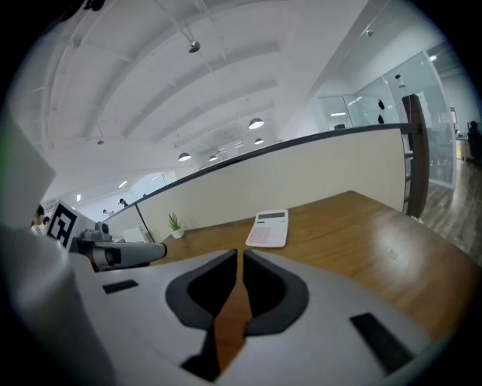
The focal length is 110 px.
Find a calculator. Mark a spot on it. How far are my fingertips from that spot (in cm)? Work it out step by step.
Where the fingertips would meet: pixel (234, 246), depth: about 10.7 cm
Calculator: pixel (269, 229), depth: about 33.8 cm
Ahead = object depth - fingertip depth = 33.8 - 10.7 = 23.1 cm
Right of the fingertips: about 9.2 cm
Down from the fingertips: about 6.1 cm
Straight-line distance = sqrt(ahead^2 + right^2 + down^2) = sqrt(23.1^2 + 9.2^2 + 6.1^2) = 25.6 cm
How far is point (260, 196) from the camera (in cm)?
48.6
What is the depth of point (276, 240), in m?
0.290
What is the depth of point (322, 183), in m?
0.425
